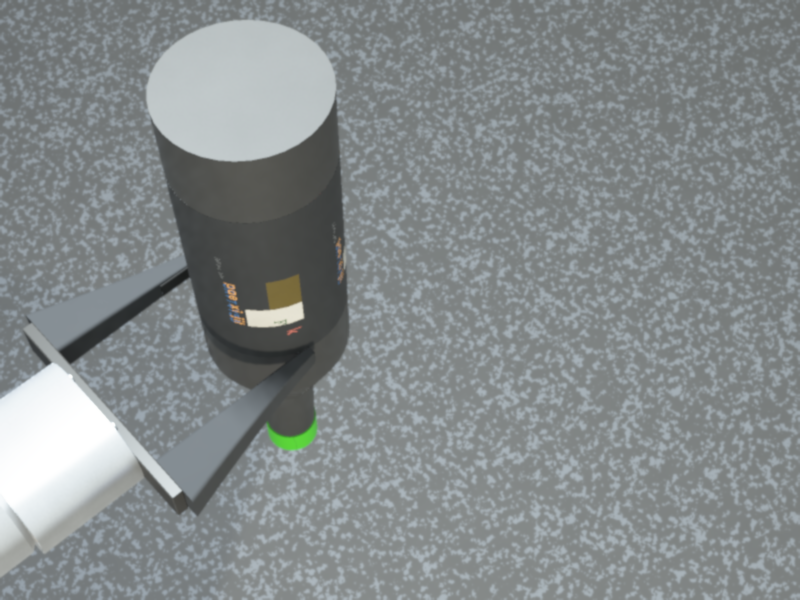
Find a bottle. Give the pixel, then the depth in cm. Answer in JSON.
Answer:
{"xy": [258, 202], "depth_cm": 49.5}

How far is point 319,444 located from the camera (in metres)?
1.584

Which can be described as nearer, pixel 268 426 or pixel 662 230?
pixel 268 426

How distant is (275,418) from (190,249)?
0.186 metres

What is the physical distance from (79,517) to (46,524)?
0.054ft

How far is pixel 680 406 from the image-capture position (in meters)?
1.594

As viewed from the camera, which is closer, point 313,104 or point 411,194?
point 313,104

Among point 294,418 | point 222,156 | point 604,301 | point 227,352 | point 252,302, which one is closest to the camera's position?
point 222,156

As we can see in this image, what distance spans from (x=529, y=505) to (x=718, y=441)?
0.849ft

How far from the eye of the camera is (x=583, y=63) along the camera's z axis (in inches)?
70.08

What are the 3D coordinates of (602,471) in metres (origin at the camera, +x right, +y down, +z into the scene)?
(0.258, 0.219, 1.565)

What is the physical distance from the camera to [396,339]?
163.3 centimetres

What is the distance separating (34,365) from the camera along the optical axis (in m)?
1.629

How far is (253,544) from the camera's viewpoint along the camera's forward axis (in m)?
1.539

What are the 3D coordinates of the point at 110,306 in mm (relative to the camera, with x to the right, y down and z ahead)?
(-143, 3, 605)

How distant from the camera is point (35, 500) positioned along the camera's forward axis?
21.11 inches

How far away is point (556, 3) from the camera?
1.818 m

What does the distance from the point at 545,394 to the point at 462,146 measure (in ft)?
1.244
